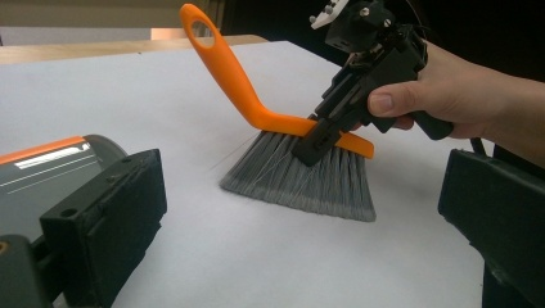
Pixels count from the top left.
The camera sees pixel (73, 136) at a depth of twenty-four centimetres.
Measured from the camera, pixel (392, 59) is twenty-one centimetres away.
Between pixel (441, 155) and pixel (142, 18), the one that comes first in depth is pixel (441, 155).
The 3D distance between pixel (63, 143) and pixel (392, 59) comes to twenty-seven centimetres.
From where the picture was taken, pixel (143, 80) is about thirty-six centimetres away.
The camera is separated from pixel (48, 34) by one hundred twenty-three centimetres.
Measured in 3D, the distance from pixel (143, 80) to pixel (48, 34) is one hundred twenty-eight centimetres.
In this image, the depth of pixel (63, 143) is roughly twenty-three centimetres.
